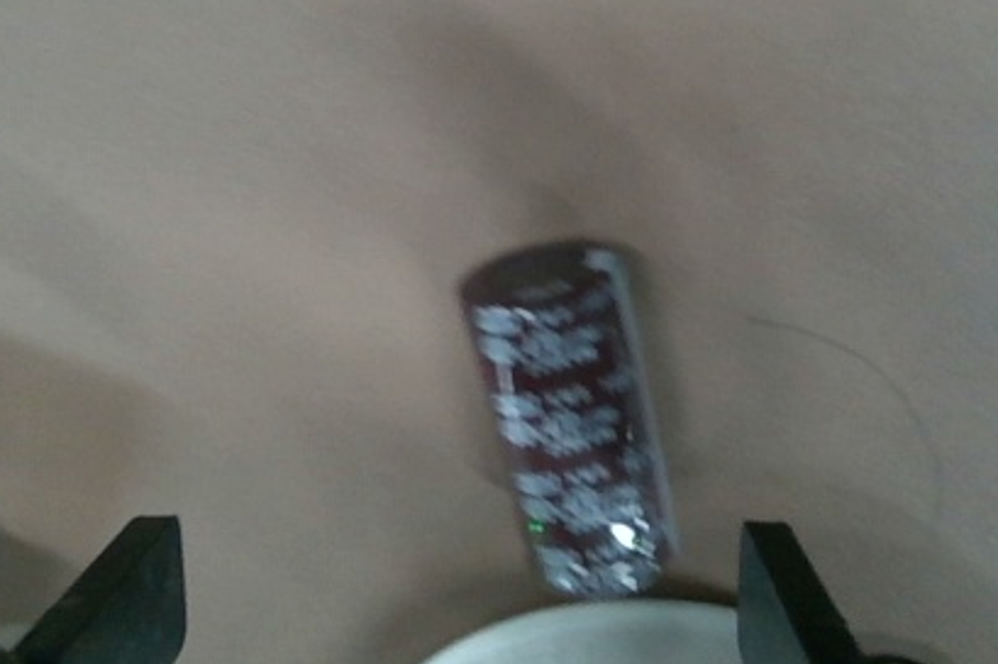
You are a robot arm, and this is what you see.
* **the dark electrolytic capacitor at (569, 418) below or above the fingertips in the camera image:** above
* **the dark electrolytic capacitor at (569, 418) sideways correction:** right by 1.9 centimeters
